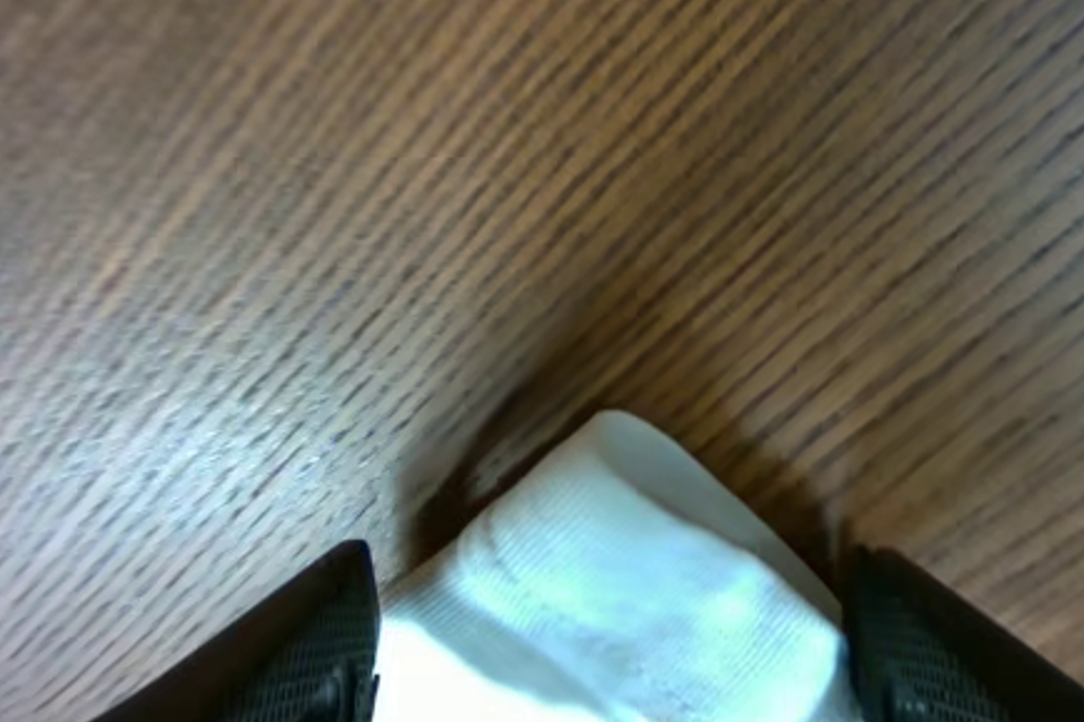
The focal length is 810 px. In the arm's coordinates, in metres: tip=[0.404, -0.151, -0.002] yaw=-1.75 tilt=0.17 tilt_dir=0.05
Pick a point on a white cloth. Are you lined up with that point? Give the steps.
White cloth: pixel (618, 613)
Going straight down, the gripper lands at: (627, 582)
Gap right in the picture ≈ -0.001 m
Gap up in the picture ≈ -0.002 m
Picture right, in the arm's axes = (cos(yaw), sin(yaw)) = (cos(-1.75), sin(-1.75)) = (-0.178, -0.984)
Picture up, in the arm's axes = (-sin(yaw), cos(yaw)) = (0.984, -0.178)
Move = gap right · picture right + gap up · picture up = -0.001 · (-0.178, -0.984) + (-0.002) · (0.984, -0.178) = (-0.002, 0.001) m
Target = tip + move = (0.404, -0.151) + (-0.002, 0.001) = (0.402, -0.150) m
Length of the move = √((-0.002)² + 0.001²) = 0.002 m
Lined up (within 0.02 m)? 0.002 < 0.02, so yes
